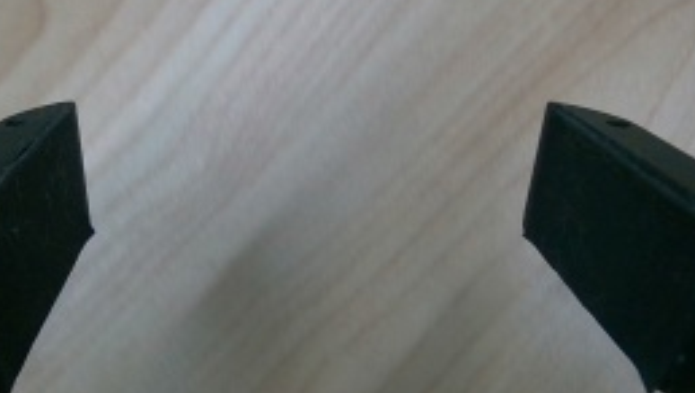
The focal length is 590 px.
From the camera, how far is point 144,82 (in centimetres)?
14.0

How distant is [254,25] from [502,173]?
69 millimetres

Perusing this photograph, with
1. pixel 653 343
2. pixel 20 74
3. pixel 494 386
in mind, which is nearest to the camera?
pixel 653 343

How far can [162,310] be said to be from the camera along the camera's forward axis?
0.413ft

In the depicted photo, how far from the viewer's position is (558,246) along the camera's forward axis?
3.91 inches

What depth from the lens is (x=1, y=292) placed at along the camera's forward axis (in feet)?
0.227

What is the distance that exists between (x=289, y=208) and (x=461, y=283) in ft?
0.130

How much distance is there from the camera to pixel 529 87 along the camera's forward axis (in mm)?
136

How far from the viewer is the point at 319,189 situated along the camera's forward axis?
5.19 inches

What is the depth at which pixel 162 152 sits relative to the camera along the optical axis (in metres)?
0.135

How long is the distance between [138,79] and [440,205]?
7.9 centimetres

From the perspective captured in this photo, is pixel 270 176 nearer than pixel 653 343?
No

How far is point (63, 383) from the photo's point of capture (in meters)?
0.122

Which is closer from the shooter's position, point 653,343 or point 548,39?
point 653,343

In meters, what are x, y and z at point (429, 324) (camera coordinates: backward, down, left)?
(-0.124, 0.026, -0.016)

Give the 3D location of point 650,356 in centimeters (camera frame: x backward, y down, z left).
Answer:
(-8.2, 2.0, -3.8)

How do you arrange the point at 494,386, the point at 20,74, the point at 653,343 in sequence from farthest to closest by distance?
1. the point at 20,74
2. the point at 494,386
3. the point at 653,343

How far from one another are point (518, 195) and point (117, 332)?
9.2cm

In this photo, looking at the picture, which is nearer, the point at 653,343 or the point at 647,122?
the point at 653,343

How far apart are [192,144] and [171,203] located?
1.5 centimetres

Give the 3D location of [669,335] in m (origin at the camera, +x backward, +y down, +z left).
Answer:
(-0.079, 0.017, -0.039)

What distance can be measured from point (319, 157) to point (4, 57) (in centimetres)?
8.9

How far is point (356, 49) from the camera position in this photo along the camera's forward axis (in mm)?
140
